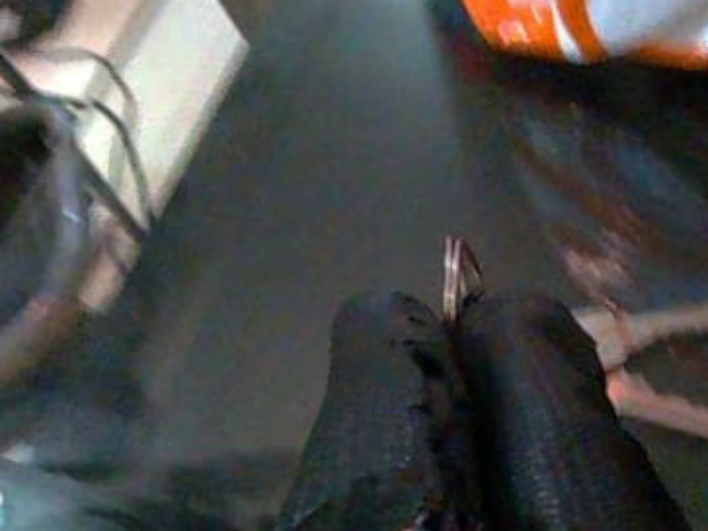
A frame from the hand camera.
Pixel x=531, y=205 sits 23 centimetres from the camera.
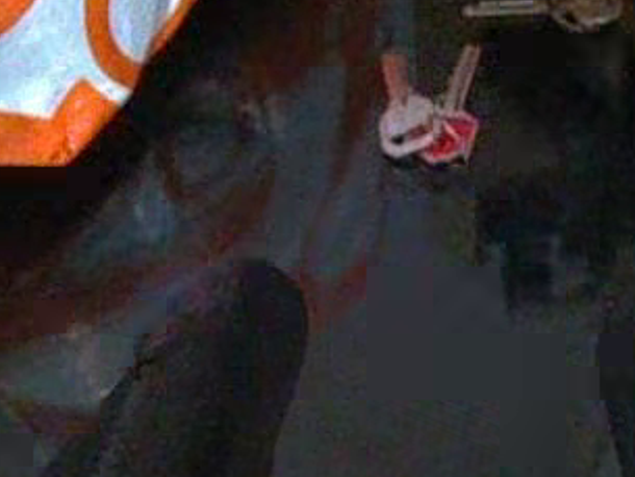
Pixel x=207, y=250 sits 26 centimetres from the camera.
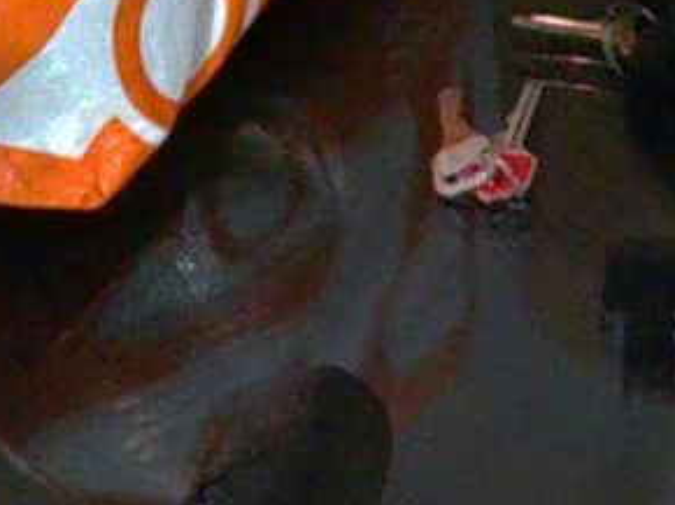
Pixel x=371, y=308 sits 26 centimetres from the camera.
